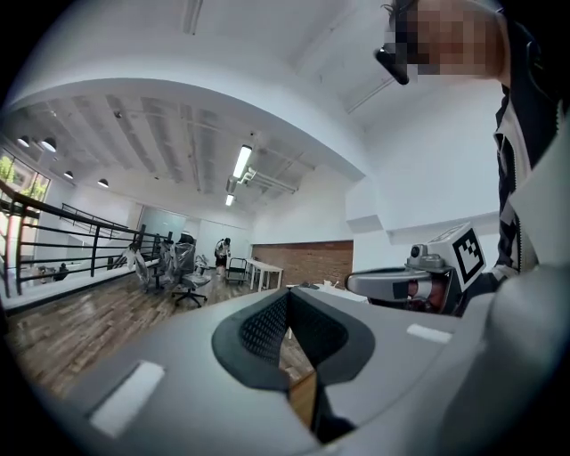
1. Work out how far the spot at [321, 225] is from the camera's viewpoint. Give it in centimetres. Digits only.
232.4
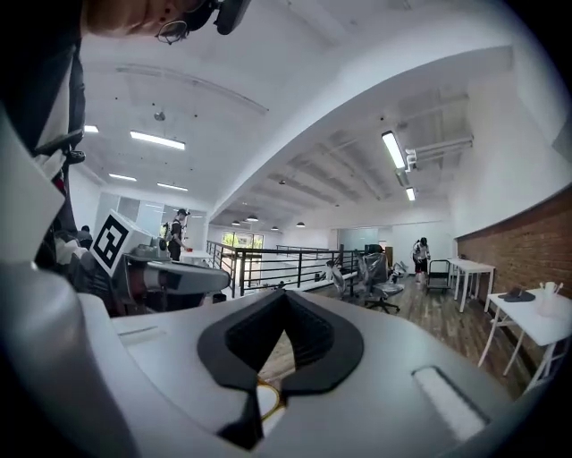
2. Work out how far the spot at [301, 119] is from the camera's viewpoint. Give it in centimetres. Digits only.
117.1
